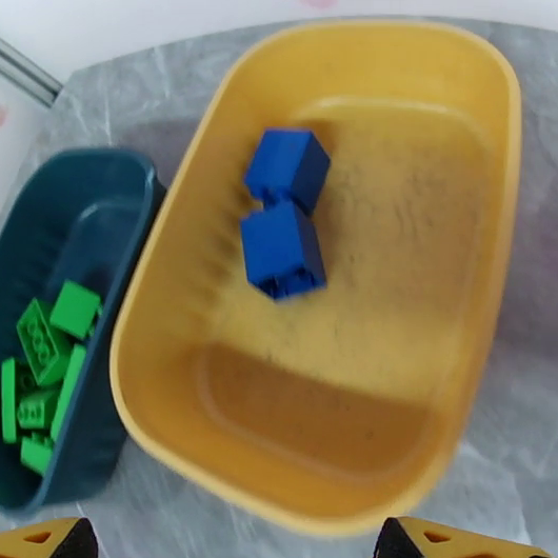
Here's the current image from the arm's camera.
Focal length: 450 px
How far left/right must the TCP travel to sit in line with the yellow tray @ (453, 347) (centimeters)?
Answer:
10.3 centimeters to the right.
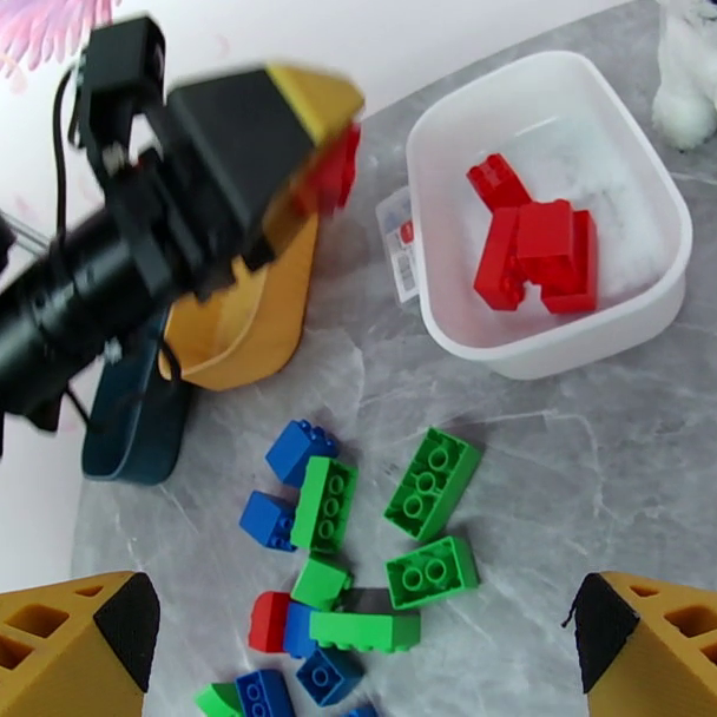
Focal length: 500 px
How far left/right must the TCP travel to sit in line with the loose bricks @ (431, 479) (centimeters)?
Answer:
4.1 centimeters to the right.
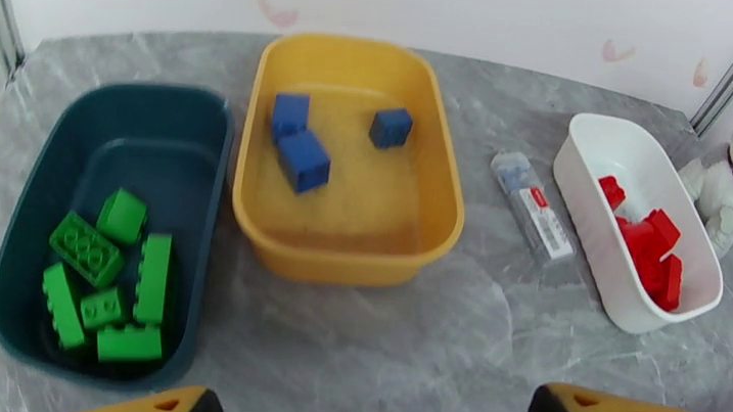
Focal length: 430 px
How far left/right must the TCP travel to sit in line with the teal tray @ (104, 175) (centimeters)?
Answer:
24.7 centimeters to the left.
